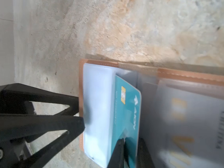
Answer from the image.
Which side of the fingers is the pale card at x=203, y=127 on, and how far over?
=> Around 39mm right.
